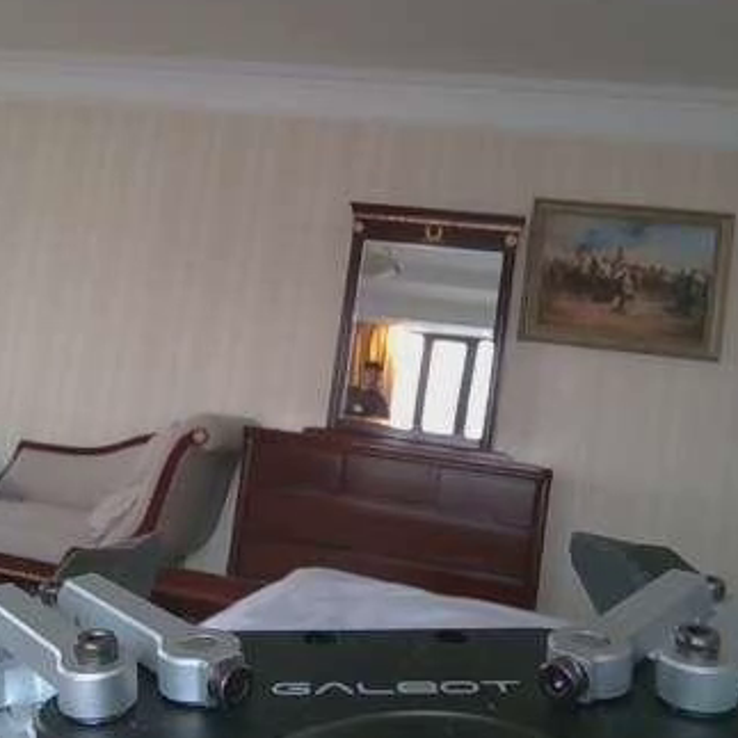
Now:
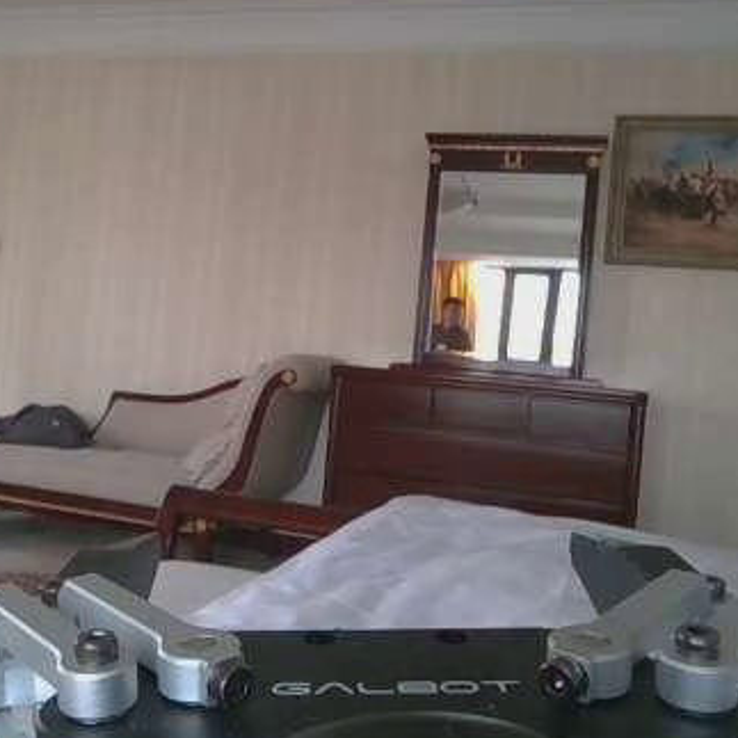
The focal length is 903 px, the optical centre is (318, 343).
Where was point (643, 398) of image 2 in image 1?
[548, 474]
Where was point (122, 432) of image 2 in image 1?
[26, 484]
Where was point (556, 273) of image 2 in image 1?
[473, 342]
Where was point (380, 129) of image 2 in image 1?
[306, 194]
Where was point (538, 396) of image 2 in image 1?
[448, 467]
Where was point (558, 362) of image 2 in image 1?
[470, 434]
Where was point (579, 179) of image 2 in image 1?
[497, 255]
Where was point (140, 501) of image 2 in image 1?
[40, 557]
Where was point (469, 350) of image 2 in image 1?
[384, 417]
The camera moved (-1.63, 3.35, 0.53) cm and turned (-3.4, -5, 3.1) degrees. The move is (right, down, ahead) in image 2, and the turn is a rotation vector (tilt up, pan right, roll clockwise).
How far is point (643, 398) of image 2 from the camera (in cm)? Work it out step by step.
In image 1: (548, 474)
Lens distortion: small
Corrected for the turn = (548, 474) rotated by (3.4, 5, -3.1) degrees = (638, 407)
Parallax in y = 407 − 398 = 9 px, too small to triangulate
Estimated depth ≈ 305.3 cm
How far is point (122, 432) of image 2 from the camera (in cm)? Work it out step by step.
In image 1: (26, 484)
Lens distortion: small
Corrected for the turn = (26, 484) rotated by (3.4, 5, -3.1) degrees = (119, 440)
Parallax in y = 440 − 432 = 8 px, too small to triangulate
Estimated depth ≈ 394.4 cm
